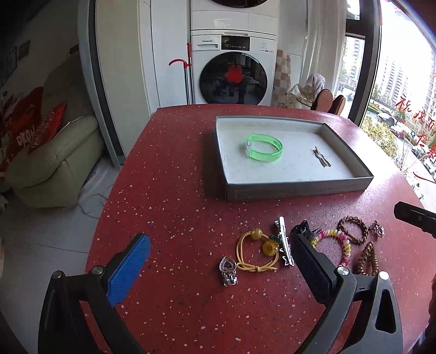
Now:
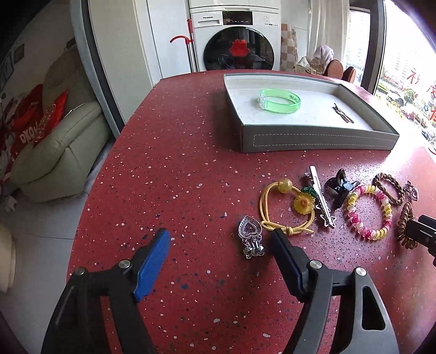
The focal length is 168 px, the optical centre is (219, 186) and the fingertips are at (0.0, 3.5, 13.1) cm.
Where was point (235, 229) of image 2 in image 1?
[217, 266]
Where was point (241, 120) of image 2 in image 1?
[225, 177]
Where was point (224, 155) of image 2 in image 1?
[211, 203]
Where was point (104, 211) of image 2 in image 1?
[112, 242]
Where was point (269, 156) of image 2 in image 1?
[248, 205]
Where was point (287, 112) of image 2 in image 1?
[269, 160]
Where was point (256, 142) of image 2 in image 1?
[237, 195]
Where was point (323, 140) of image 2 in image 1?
[296, 191]
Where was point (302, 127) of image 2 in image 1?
[277, 183]
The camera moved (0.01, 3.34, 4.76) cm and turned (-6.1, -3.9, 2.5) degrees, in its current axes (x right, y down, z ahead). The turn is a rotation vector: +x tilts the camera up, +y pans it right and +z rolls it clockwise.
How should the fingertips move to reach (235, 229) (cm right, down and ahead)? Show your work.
Match in image 1: (217, 266)
Lens distortion: too large to triangulate
Depth ≈ 13.1 cm
Right of the camera ≈ 1.2 cm
Down from the camera ≈ 3.5 cm
Offset = (right, down, depth) − fingertips = (1.2, 3.5, 13.1) − (0.0, 3.5, 13.1) = (1.2, 0.0, 0.0) cm
Would closing now pinch that exact spot? yes
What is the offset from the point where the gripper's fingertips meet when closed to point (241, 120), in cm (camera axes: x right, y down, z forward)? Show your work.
Match in image 1: (225, 177)
Lens distortion: too large to triangulate
Depth ≈ 15.7 cm
Right of the camera ≈ 2.1 cm
Down from the camera ≈ -6.5 cm
Offset = (right, down, depth) − fingertips = (2.1, -6.5, 15.7) − (0.0, 3.5, 13.1) = (2.1, -10.0, 2.6) cm
Would closing now pinch that exact spot? no
